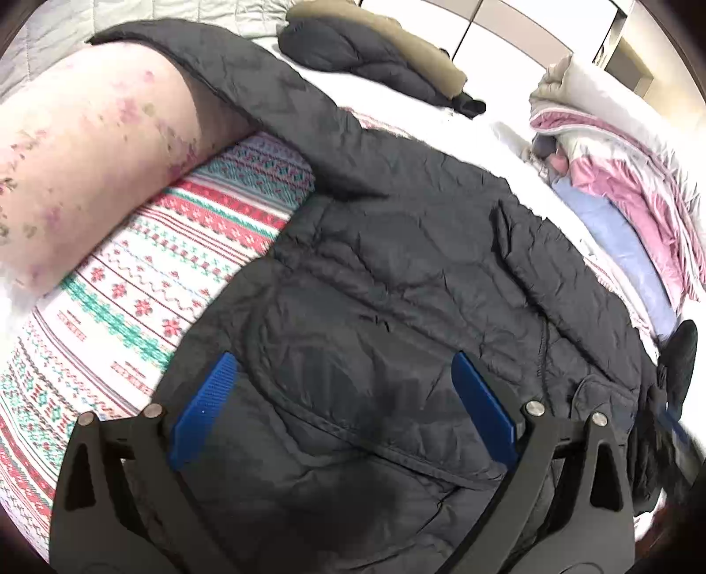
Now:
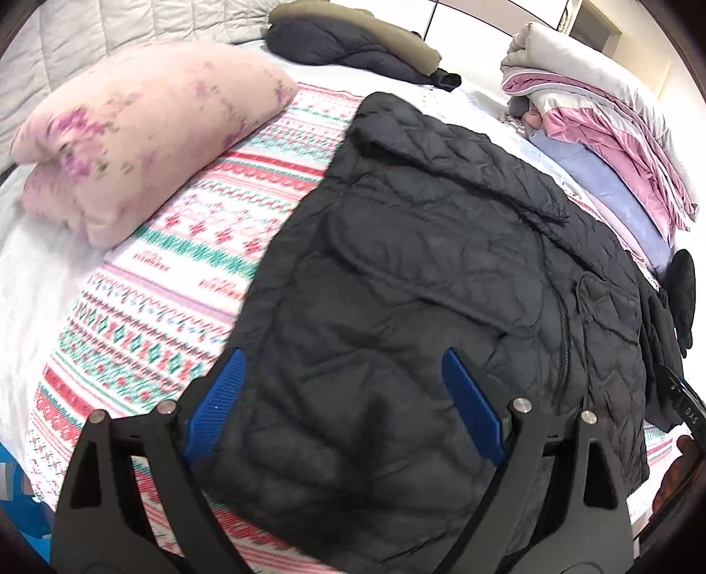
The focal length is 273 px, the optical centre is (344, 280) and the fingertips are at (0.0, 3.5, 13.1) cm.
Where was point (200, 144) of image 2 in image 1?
[125, 185]
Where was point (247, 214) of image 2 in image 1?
[177, 278]
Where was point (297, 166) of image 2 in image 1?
[253, 210]
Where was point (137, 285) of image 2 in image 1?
[57, 350]
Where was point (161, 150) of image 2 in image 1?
[66, 204]
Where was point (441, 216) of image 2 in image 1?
[426, 310]
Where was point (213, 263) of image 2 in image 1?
[127, 342]
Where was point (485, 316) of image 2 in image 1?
[438, 472]
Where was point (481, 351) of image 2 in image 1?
[422, 511]
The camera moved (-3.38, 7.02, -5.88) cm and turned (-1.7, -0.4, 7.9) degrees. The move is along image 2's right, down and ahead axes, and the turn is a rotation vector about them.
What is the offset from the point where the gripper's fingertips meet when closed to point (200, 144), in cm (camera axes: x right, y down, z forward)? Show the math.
Same point in image 1: (125, 185)
Lens distortion: too large to triangulate
Depth: about 19.9 cm
Right of the camera: about -12.9 cm
Down from the camera: about -12.3 cm
From the fingertips = (right, down, depth) - fingertips = (-12.9, -12.3, 19.9) - (0.0, 3.5, 13.1) = (-12.9, -15.8, 6.8) cm
Would the fingertips close on that exact spot? no
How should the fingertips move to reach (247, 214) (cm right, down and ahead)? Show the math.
Same point in image 1: (177, 278)
Lens distortion: too large to triangulate
Depth: about 23.2 cm
Right of the camera: about -8.7 cm
Down from the camera: about -6.0 cm
From the fingertips = (right, down, depth) - fingertips = (-8.7, -6.0, 23.2) - (0.0, 3.5, 13.1) = (-8.7, -9.5, 10.1) cm
Would the fingertips close on that exact spot? no
